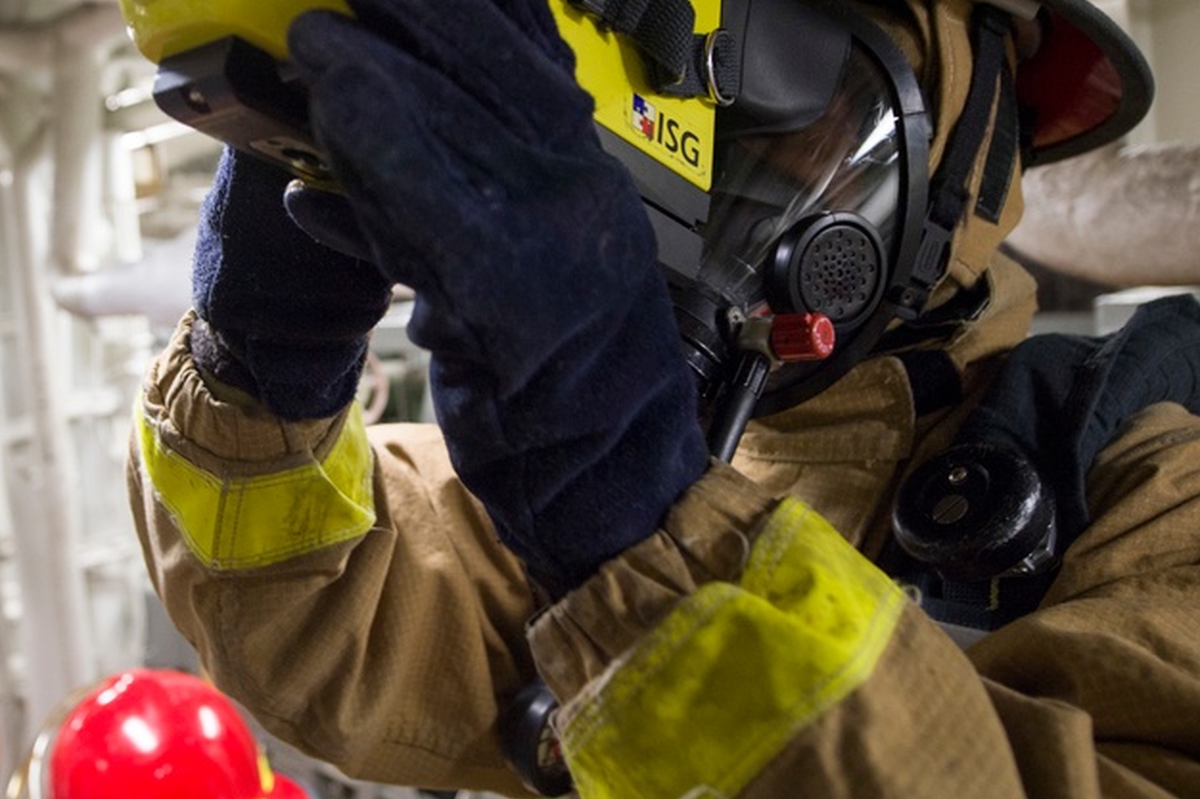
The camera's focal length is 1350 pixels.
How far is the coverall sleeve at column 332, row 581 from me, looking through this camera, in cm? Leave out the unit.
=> 65.5
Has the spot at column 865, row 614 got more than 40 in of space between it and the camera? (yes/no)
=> No
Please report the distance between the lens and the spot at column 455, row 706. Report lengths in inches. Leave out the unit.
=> 27.3
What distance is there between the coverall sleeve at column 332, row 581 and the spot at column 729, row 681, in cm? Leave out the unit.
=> 27.7
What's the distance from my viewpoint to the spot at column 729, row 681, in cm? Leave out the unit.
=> 41.8
